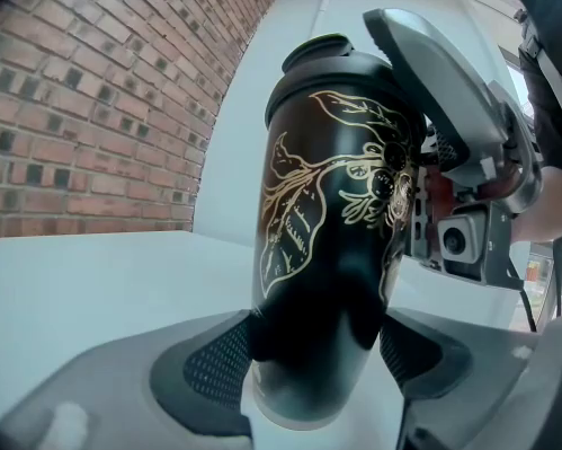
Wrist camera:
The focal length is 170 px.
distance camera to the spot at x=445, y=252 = 7.4 cm
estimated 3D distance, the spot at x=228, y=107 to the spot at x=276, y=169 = 84.7 cm
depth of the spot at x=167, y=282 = 24.6 cm
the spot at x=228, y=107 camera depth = 70.6 cm
